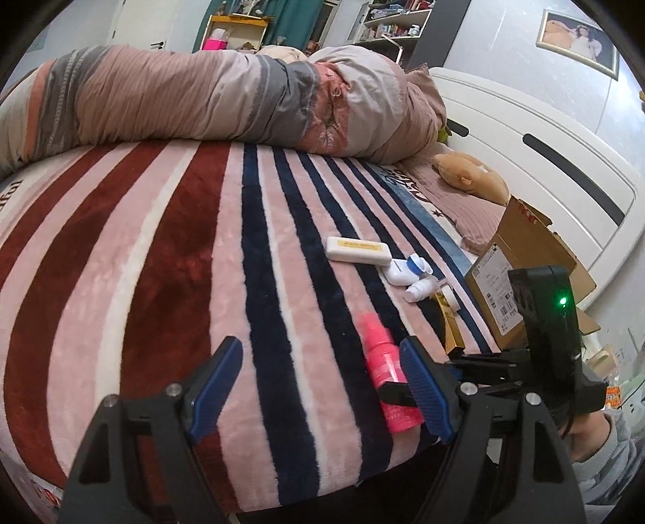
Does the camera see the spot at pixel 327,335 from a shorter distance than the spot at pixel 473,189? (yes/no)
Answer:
yes
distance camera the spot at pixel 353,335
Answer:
0.230 metres
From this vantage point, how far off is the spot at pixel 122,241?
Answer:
0.207 metres
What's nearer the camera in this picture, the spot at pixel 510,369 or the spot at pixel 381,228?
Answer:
the spot at pixel 510,369
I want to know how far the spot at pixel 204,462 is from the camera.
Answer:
0.113 metres
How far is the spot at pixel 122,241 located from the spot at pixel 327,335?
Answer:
0.246 metres
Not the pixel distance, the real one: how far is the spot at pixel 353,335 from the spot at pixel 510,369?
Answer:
0.151 metres
